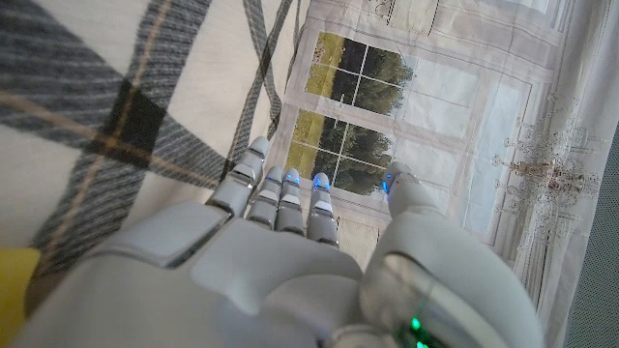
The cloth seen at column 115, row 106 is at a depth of 108 mm.
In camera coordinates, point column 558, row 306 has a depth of 539 mm.
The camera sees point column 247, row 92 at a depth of 276 mm.
